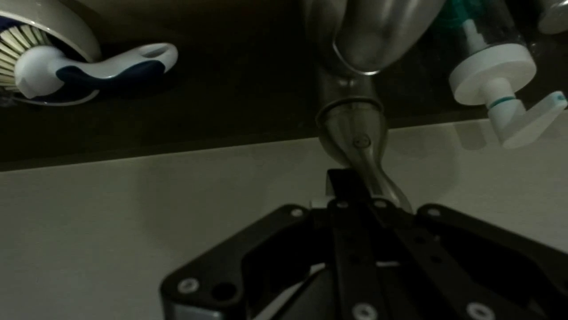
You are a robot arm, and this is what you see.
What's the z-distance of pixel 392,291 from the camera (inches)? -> 3.4 inches or so.
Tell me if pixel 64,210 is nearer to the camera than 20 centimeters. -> No
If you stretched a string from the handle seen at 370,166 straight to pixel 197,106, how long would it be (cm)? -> Somewhere around 23.3 centimeters.
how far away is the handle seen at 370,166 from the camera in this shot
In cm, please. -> The depth is 20.6 centimeters.
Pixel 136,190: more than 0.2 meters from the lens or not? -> Yes
